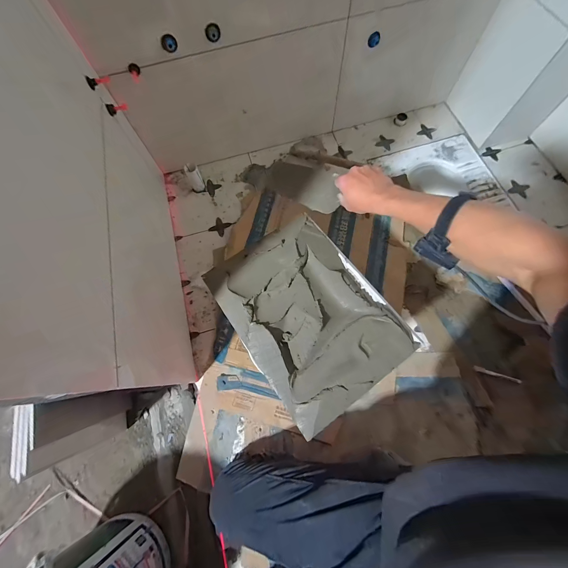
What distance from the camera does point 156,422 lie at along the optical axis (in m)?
0.77

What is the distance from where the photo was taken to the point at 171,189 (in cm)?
105.5

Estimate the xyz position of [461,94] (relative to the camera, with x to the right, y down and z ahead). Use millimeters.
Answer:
(782, -833, 1113)

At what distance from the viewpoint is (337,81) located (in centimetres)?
96.0

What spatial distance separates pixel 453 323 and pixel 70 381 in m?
1.09

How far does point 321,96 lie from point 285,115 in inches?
6.30

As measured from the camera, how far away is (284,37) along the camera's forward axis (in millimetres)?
887

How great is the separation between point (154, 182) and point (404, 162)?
1012 millimetres

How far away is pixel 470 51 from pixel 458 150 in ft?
1.18

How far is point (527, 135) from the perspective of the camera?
3.405ft

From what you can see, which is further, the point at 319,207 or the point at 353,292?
the point at 319,207

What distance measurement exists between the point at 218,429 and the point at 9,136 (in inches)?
31.94

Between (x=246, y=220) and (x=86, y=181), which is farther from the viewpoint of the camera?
(x=246, y=220)

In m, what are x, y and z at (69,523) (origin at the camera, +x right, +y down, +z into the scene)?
(-0.600, 0.670, 0.708)

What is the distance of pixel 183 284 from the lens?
920mm

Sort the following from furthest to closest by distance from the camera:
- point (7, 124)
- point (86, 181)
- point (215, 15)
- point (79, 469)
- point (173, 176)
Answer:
point (173, 176)
point (215, 15)
point (79, 469)
point (86, 181)
point (7, 124)

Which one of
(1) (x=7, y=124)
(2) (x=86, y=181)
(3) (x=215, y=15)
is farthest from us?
(3) (x=215, y=15)

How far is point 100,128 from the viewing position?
0.65m

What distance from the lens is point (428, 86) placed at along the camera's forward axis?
3.968 feet

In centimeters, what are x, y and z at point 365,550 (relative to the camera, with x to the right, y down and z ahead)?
(13.7, 44.7, 42.4)

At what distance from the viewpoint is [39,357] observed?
541mm

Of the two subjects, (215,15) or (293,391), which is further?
(215,15)

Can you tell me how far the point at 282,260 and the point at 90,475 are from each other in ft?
2.79
